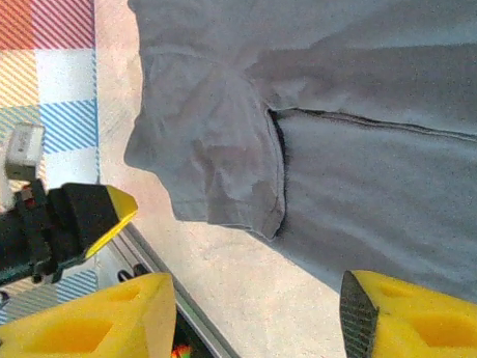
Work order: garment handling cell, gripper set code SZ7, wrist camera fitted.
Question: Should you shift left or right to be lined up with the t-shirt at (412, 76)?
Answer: Going by the photo, right.

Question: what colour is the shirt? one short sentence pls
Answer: The shirt is dark grey.

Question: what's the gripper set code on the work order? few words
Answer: SZ7

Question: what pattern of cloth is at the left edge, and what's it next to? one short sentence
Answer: A checked, multicoloured cloth is next to the pale surface that the garment lies on.

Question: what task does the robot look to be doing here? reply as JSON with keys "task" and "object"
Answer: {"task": "folding or flattening a garment", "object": "t-shirt"}

